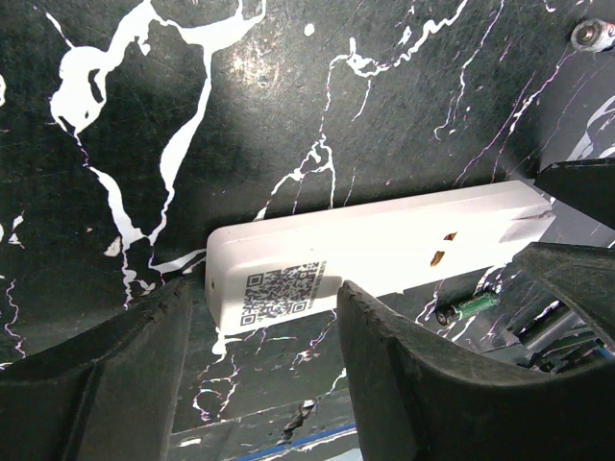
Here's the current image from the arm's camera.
Prompt: Camera-to-QR code at 282,292 range?
Response: Roughly 0.138 m from the viewpoint.

Prompt: How far does the camera sit from pixel 93,143?
Response: 0.099 m, roughly.

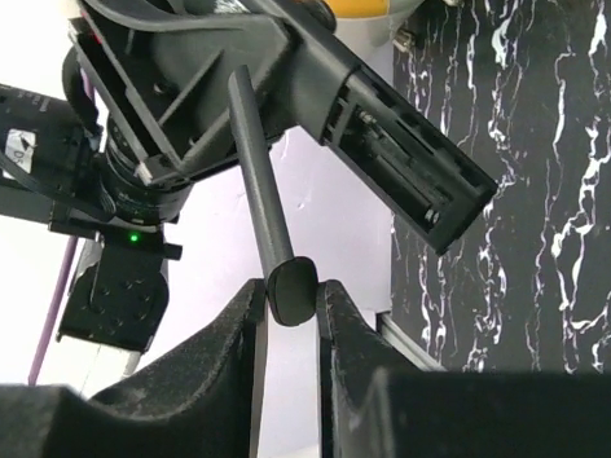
Prompt: Camera-to-pixel 168,198 range?
Response: Roughly 0.334 m from the viewpoint.

Prompt: How far does the camera sit from the thin black cover strip at 256,168?
Response: 0.168 m, roughly.

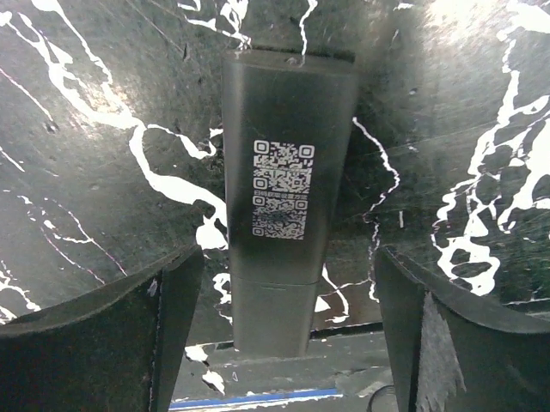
Prompt: Camera-to-black remote at 290,197 range?
Response: Roughly 0.127 m from the viewpoint.

Prompt: How far does the camera sit from pixel 78,178?
Response: 0.150 m, roughly.

